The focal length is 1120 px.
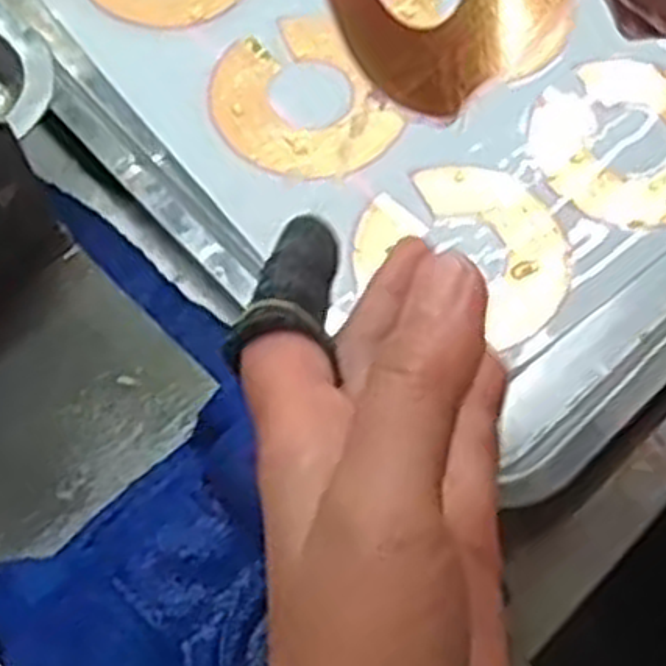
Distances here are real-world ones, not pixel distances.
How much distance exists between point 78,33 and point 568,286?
9.33 inches

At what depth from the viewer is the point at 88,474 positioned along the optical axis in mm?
395

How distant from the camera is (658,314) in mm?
424

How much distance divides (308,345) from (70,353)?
16.2 centimetres

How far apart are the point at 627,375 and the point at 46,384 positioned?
0.213 meters

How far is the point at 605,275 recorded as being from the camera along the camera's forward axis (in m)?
0.431

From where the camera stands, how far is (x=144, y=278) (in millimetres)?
435

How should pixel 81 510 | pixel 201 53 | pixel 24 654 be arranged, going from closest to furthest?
pixel 24 654 < pixel 81 510 < pixel 201 53

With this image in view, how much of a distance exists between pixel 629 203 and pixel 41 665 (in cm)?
27.4

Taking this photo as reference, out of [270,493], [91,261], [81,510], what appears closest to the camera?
[270,493]

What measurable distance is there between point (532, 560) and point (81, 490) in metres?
0.154

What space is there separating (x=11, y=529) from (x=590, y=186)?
0.254 m

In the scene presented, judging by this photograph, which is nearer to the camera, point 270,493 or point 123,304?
point 270,493

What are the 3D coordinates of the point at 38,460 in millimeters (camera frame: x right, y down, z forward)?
(-103, 44, 400)

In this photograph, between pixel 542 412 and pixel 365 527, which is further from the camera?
pixel 542 412

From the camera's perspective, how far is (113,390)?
0.409 m

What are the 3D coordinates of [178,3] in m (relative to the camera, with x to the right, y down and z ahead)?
(-0.069, -0.146, 0.487)

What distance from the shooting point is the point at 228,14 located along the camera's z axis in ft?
1.590

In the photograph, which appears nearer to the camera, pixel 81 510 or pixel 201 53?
pixel 81 510

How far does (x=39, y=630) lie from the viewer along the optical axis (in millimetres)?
343

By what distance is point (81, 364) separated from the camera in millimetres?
416

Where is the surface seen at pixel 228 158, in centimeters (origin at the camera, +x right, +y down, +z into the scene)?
(-4.3, -7.2, 45.7)

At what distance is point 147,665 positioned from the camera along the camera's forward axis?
346 mm
